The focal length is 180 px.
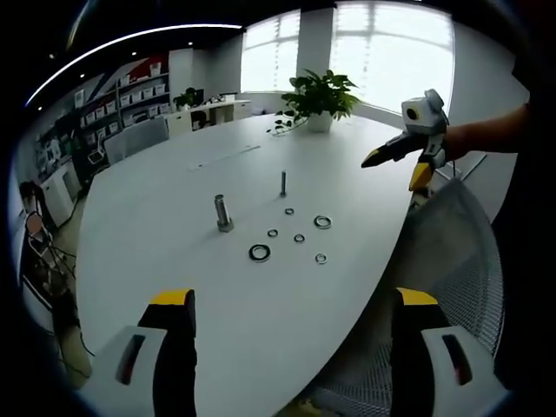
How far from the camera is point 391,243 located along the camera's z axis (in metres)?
0.31

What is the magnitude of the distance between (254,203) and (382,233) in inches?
10.81

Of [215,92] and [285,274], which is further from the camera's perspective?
[215,92]

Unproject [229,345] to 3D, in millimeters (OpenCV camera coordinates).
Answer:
(-69, 158, 170)

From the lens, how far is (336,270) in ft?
0.87

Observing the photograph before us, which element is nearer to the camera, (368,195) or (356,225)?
(356,225)

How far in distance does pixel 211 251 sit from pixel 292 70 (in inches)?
136.56

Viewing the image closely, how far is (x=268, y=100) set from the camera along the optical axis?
3.20 metres

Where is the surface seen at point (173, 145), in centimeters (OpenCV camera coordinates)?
(-59.6, -35.1, 77.9)

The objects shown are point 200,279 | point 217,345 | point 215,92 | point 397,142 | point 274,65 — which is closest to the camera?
point 217,345

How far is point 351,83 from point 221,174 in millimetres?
798

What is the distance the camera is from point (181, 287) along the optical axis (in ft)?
0.74

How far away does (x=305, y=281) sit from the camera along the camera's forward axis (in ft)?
0.82

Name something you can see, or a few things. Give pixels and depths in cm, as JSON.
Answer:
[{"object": "large bolt", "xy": [223, 213], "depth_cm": 30.3}]

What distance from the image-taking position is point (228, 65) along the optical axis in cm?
326.7

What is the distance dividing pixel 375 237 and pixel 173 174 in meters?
0.60

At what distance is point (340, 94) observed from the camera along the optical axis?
784mm

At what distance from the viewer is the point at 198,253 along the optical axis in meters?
0.28
